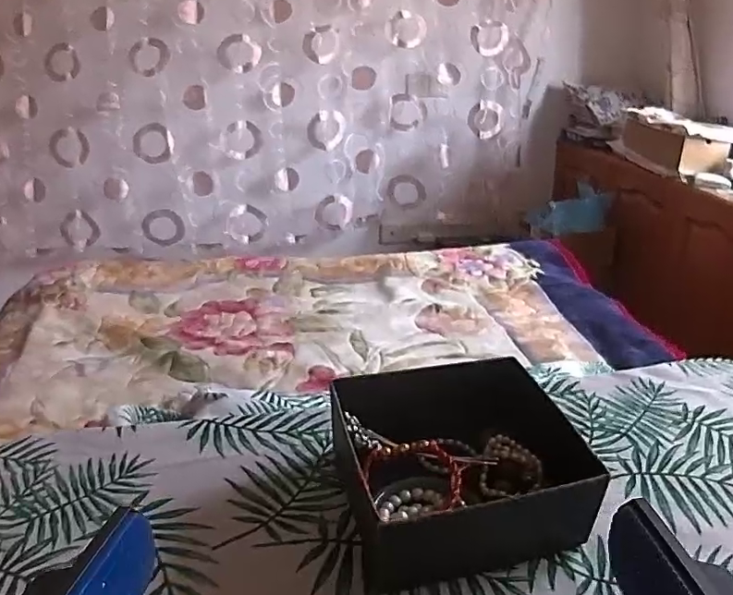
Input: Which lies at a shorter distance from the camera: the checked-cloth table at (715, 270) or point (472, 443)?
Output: No checked-cloth table visible
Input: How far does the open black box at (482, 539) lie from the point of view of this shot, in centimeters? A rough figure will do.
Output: 26 centimetres
